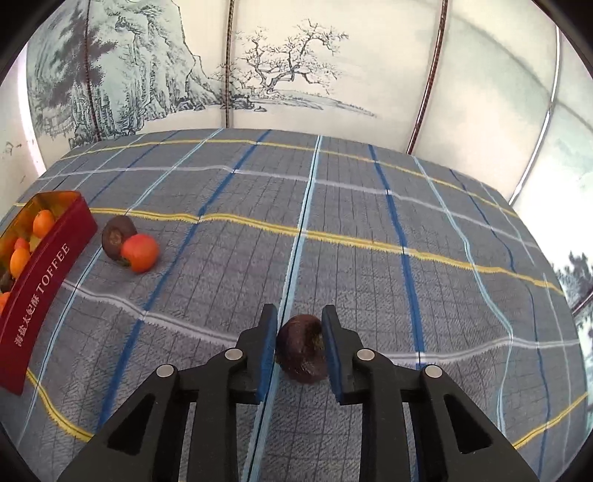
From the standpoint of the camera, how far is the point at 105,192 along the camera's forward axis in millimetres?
240

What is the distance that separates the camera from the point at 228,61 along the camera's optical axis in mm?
397

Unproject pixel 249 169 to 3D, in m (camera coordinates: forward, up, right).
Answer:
(0.292, 0.111, -0.066)

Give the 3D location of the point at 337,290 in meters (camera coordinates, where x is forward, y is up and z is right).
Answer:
(0.174, -0.031, 0.031)

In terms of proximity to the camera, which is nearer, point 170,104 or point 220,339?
point 220,339

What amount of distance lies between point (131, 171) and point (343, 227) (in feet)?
1.102

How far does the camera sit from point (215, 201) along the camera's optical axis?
0.236 metres

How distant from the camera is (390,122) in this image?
47.1 centimetres

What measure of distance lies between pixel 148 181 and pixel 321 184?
0.241 meters

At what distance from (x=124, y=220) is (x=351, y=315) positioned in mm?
212

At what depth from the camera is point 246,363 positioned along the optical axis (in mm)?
76

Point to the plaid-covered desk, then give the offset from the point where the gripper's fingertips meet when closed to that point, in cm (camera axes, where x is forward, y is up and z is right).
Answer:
(371, 260), offset (7.0, 2.9, 6.5)

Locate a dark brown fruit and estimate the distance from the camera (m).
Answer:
(302, 349), 0.095 m

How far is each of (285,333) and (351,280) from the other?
96mm

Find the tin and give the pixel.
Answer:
[45, 274]

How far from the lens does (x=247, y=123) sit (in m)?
0.523

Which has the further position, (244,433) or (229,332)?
(229,332)

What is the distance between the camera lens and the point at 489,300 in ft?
0.577

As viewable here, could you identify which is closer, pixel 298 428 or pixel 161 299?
pixel 298 428

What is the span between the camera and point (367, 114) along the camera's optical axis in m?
0.468
